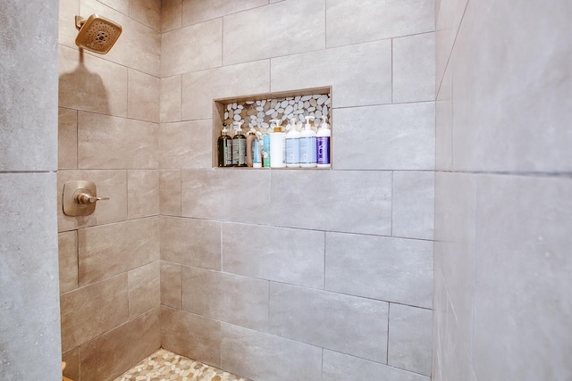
What's the depth of the shower head face plate near (x=97, y=34) in this frame?
Approximately 1.55 m.
If I drew a straight line from the shower niche near (x=269, y=111) to the shower control handle near (x=88, y=198), how long would it be?
Approximately 0.97 m.
Compute the depth of the shower control handle near (x=88, y=198) in camera coordinates.
Approximately 1.62 m.
